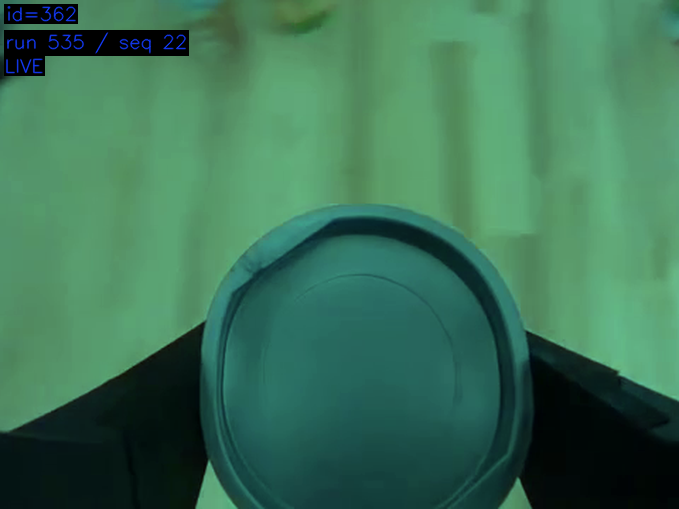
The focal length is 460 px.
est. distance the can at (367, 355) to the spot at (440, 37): 0.390 meters.
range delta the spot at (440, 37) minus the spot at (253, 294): 0.317 meters.
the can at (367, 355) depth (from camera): 0.090 meters.
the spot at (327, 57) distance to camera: 0.402 meters.
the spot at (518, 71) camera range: 0.399 meters.
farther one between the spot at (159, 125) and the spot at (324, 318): The spot at (159, 125).
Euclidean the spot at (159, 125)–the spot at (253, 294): 0.346 meters.
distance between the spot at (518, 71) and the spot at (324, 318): 0.384 meters.
